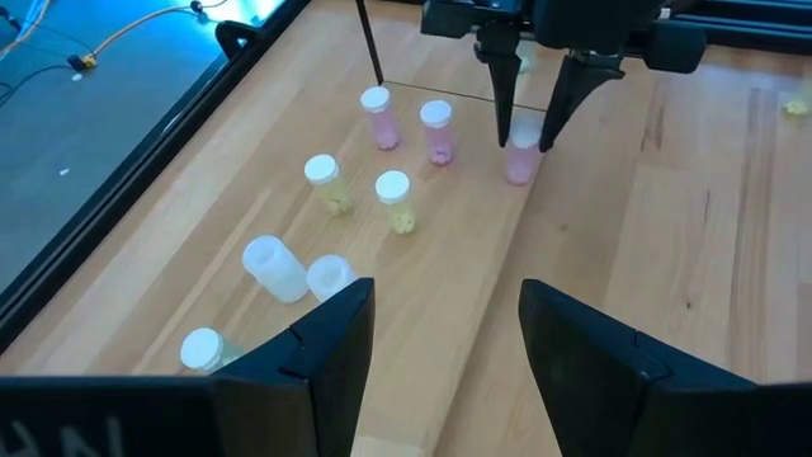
Q: What distance is the small pale whitish plastic bottle at (272, 264) from the robot's fingertips?
A) 65.6 centimeters
B) 45.7 centimeters
C) 22.2 centimeters
D) 31.9 centimeters
A: C
Q: The gripper should point straight at the pink bottle at (376, 103). How far must it move in each in-plane direction?
A) 4.1 centimeters to the right and 3.8 centimeters up
B) 4.1 centimeters to the left and 3.8 centimeters down
C) 4.1 centimeters to the left and 3.8 centimeters up
D) 4.1 centimeters to the right and 3.8 centimeters down
A: C
Q: find the forward offset of the pink bottle at (376, 103) from the fingertips along the gripper's axis
A) 85.4 centimeters
B) 49.6 centimeters
C) 28.8 centimeters
A: C
